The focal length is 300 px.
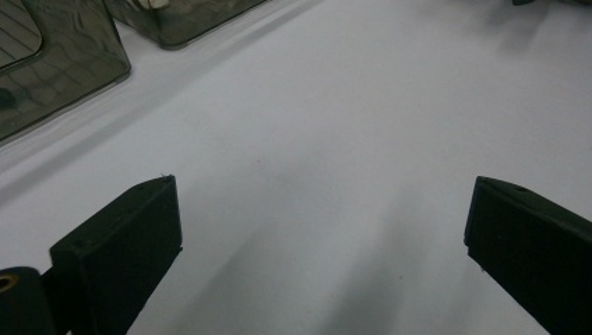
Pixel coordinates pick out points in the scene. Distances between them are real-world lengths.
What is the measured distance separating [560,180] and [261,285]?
16.5 cm

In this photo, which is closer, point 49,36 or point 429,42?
point 49,36

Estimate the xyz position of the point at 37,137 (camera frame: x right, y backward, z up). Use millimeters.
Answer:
(-126, -146, 15)

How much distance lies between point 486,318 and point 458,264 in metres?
0.021

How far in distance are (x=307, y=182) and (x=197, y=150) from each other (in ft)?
0.187

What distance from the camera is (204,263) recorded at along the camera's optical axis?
11.8 cm

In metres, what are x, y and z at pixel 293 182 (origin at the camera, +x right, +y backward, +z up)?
(-0.001, -0.144, -0.007)

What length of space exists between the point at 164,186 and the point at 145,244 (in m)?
0.016

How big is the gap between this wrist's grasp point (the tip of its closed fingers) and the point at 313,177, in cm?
3.3

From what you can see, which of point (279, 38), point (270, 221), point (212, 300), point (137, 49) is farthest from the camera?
point (279, 38)

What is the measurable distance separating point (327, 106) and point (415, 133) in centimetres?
5.2

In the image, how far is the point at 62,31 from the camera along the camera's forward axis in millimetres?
137

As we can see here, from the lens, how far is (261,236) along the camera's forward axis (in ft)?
0.417

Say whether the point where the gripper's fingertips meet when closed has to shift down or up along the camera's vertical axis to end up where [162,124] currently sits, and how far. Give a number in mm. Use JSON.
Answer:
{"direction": "up", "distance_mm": 30}

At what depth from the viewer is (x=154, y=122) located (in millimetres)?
159

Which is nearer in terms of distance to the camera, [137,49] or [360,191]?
[360,191]

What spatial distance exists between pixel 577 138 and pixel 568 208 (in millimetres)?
59

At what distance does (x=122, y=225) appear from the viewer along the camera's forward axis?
6.2cm

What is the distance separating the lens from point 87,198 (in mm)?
129

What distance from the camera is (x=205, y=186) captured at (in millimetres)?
139

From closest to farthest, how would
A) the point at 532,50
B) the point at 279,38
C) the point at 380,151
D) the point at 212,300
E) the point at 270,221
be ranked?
the point at 212,300, the point at 270,221, the point at 380,151, the point at 279,38, the point at 532,50

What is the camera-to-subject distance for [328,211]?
5.38 inches

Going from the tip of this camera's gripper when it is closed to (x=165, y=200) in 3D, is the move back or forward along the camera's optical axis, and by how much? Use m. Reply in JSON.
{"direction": "back", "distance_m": 0.036}

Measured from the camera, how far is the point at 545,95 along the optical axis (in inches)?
8.02

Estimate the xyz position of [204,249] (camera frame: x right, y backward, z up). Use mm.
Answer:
(-37, -122, -33)

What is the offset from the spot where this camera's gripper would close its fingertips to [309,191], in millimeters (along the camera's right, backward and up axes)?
(-3, -29, -4)

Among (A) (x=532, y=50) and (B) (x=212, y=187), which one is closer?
(B) (x=212, y=187)
